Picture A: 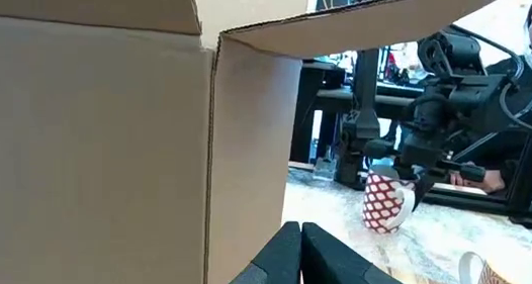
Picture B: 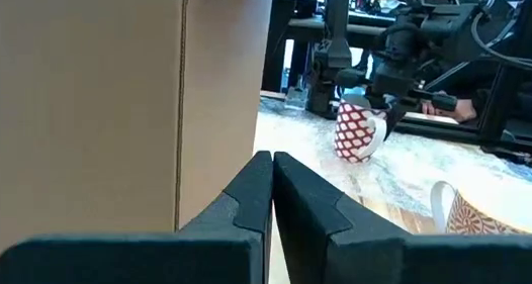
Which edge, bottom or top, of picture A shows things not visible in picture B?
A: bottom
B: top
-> B: top
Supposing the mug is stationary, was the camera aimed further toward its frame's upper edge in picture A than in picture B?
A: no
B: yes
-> B: yes
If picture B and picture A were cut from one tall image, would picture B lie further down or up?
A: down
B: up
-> A: down
